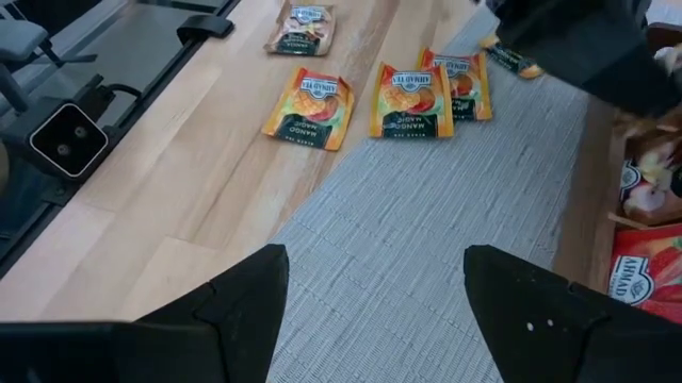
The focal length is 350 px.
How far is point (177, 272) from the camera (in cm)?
22.3
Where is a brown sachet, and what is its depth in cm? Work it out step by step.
Position in the image: (302, 35)
Edge pixels: (277, 26), (332, 33)
Span in pixels = √((332 - 277)² + (33 - 26)²) = 55 px
True span ≈ 5.9 cm
Depth = focal length × true span / span in pixels = 350 × 5.9 / 55 = 37.5 cm
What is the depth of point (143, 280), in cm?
22.2
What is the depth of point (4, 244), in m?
0.244
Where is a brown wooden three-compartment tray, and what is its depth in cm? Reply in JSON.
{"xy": [588, 227], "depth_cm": 22.1}
